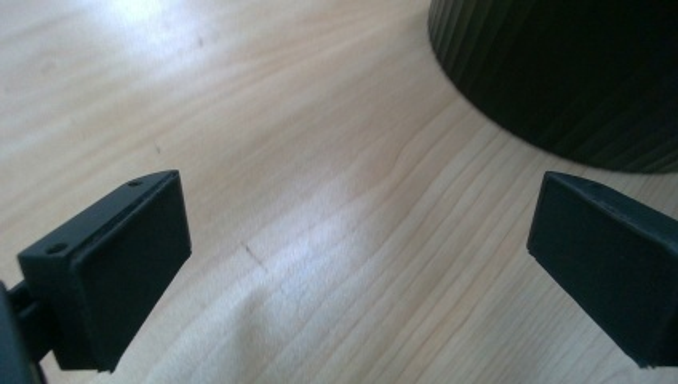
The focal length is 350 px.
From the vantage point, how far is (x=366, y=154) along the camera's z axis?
0.18 meters

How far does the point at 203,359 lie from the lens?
0.13m

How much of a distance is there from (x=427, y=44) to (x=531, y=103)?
0.268 feet

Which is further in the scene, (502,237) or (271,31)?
(271,31)

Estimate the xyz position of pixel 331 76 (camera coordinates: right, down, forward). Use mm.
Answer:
(-4, -67, 201)

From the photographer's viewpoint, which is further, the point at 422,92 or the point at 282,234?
the point at 422,92

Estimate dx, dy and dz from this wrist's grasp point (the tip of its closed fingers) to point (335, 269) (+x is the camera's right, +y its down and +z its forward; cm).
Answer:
(-0.6, 3.7, 3.9)

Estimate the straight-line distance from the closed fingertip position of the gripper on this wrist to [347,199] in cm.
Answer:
5.6

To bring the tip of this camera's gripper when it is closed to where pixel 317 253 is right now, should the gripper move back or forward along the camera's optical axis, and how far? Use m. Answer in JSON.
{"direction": "forward", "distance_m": 0.042}

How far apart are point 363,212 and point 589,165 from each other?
0.12 m

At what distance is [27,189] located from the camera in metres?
0.16

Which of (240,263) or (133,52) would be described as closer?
(240,263)

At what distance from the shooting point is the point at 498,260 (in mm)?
153

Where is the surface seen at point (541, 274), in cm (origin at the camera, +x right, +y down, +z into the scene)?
(8.8, 3.6, 15.0)

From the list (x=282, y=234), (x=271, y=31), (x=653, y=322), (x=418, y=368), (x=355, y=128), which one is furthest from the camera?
(x=271, y=31)

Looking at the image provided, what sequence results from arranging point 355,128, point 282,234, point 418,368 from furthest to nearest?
1. point 355,128
2. point 282,234
3. point 418,368

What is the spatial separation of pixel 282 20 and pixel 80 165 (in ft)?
0.47

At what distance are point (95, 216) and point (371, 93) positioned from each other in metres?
0.16

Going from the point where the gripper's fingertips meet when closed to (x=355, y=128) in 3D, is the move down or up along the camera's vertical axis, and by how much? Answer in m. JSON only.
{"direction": "up", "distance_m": 0.029}

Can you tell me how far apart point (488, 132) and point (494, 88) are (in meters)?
0.02

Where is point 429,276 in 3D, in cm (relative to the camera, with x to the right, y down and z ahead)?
(3.9, 3.6, 14.8)

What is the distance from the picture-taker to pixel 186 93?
0.19m

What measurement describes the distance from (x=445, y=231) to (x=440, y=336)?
4.6cm

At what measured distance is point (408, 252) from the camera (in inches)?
6.00

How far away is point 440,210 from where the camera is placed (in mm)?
163

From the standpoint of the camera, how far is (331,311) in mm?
139

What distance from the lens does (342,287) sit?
0.472 ft
